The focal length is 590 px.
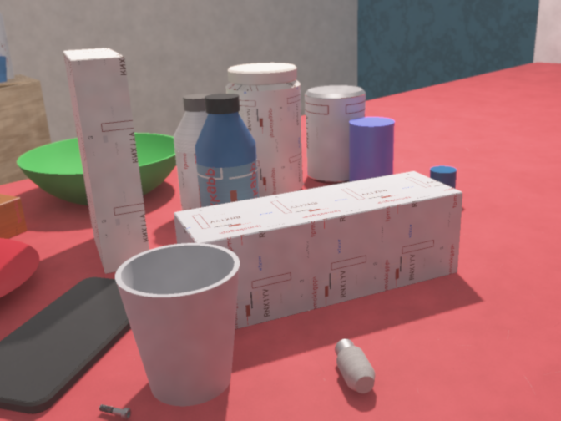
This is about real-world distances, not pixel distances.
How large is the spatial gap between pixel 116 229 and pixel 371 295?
0.221 metres

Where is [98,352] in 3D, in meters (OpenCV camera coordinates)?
(-0.119, 0.093, 0.391)

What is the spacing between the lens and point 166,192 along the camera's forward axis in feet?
2.368

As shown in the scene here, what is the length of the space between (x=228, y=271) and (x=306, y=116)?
0.396 meters

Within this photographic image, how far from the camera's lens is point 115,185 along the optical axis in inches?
19.48

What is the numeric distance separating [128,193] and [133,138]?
0.047 m

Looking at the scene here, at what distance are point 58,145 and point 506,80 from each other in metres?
1.120

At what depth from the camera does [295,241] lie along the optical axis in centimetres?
41.6

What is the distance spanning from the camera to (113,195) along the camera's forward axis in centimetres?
49.7

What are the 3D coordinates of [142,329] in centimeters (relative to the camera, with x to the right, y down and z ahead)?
(-7.5, 6.5, 32.5)

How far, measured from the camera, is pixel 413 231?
1.491ft

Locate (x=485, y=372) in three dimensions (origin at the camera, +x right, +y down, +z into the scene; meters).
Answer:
(0.126, 0.100, 0.359)

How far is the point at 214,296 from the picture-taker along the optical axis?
1.047 feet

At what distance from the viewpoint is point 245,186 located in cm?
52.1

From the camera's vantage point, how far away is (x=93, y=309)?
0.441 metres

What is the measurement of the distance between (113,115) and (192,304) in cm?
22.3

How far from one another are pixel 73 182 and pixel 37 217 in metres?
0.069

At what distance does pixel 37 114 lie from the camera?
89.39 inches
